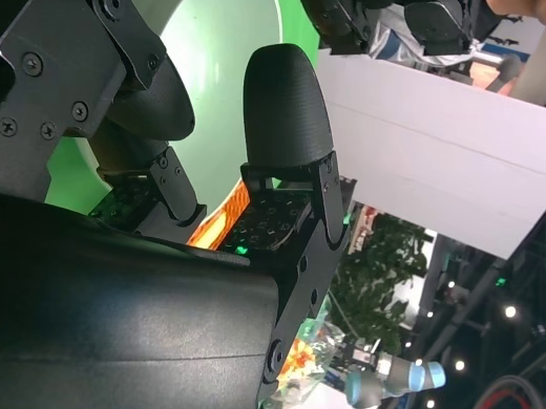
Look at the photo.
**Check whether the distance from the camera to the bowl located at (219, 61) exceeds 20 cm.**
Yes.

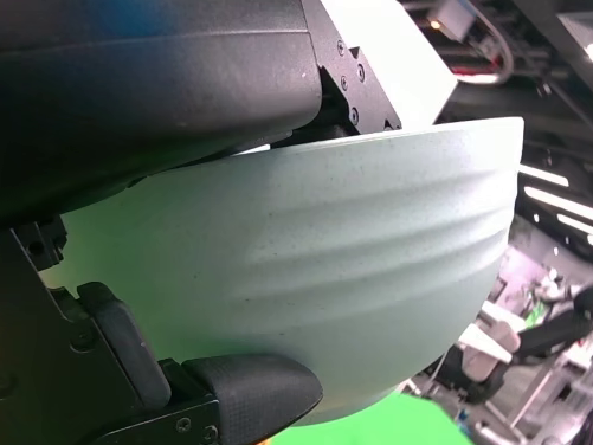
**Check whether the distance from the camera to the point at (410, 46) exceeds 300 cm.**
No.

